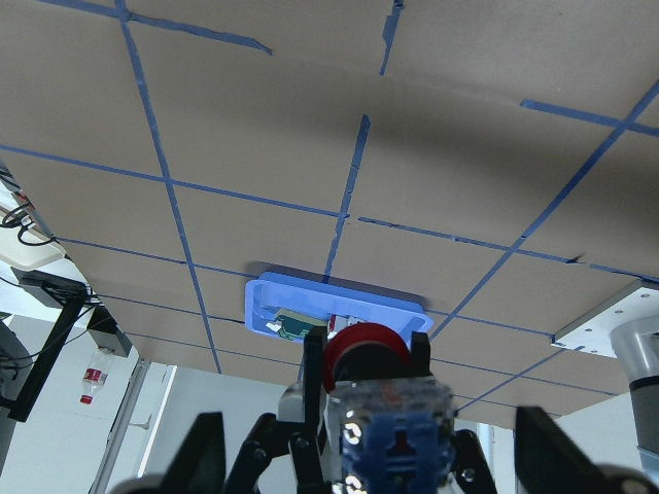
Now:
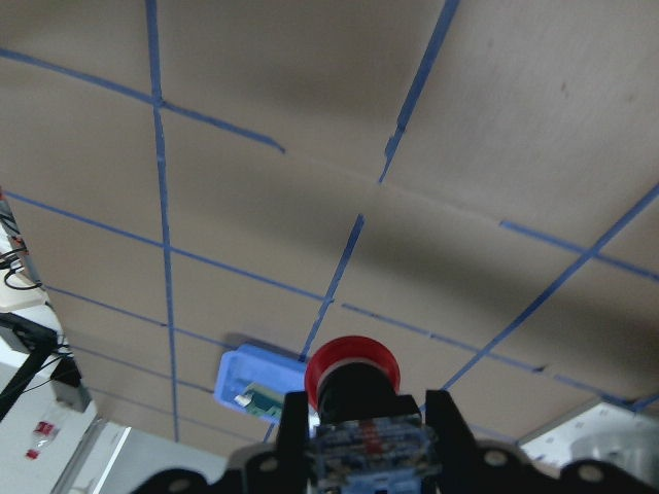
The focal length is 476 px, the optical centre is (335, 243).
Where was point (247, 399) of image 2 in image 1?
[278, 325]
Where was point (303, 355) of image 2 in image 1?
[326, 275]
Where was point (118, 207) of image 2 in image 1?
[107, 143]
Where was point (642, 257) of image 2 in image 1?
out of view
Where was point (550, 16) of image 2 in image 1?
out of view
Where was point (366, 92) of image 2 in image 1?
out of view
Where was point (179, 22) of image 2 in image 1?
out of view
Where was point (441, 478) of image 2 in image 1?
on the gripper
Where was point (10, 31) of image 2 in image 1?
out of view
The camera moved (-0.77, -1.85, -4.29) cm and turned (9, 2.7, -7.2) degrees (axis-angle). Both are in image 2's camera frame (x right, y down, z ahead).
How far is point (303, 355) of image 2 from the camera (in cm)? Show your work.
Same point in image 1: (326, 275)
Lens distortion: small
Corrected for the turn = (326, 275) rotated by (-9, -2.7, 7.2) degrees = (294, 349)
Disparity in x = 294 - 303 = -9 px, too small to triangulate
Estimated depth ≈ 75.4 cm
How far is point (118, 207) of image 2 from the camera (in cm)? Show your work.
Same point in image 1: (107, 143)
Lens distortion: small
Corrected for the turn = (107, 143) rotated by (-9, -2.7, 7.2) degrees = (95, 189)
Disparity in x = 95 - 118 = -23 px
Pixels from centre = 95 - 335 = -240 px
Depth = (focal length × move right - pixels from centre × move ahead) / disparity = (476 × (-0.77) - (-240) × (-4.29)) / (-23) = (-366.52 - 1029.6) / (-23) = -1396.12 / (-23) = 60.7 cm
